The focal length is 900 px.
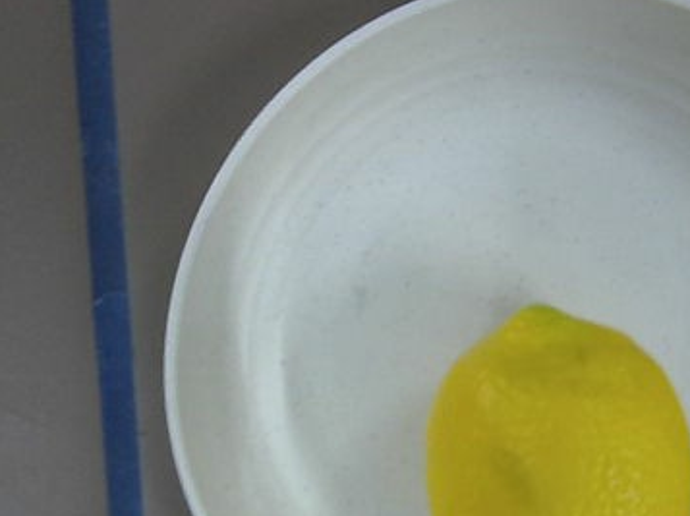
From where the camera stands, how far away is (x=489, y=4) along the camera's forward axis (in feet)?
0.747

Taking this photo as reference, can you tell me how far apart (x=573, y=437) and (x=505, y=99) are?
0.319ft

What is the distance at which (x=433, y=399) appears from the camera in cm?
25.1

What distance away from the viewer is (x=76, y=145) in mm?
247

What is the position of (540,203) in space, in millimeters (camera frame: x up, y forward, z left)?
(15, 249, -54)

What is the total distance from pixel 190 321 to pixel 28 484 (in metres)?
0.074

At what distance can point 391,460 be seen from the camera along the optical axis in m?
0.251

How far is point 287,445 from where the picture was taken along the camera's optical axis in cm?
24.8

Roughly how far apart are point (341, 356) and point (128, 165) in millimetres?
78

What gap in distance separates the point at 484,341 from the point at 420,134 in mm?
59

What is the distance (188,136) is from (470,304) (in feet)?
0.296

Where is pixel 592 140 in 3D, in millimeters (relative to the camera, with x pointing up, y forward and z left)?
(32, 247, -68)

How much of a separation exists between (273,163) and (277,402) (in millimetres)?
66

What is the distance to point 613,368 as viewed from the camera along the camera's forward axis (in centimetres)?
20.2

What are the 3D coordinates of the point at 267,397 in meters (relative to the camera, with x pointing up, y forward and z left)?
(-0.039, 0.247, 0.021)

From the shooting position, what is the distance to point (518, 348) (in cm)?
20.9

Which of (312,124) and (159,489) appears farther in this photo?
(159,489)

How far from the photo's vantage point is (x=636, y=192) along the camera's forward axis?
249 millimetres

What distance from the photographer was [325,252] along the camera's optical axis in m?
0.247
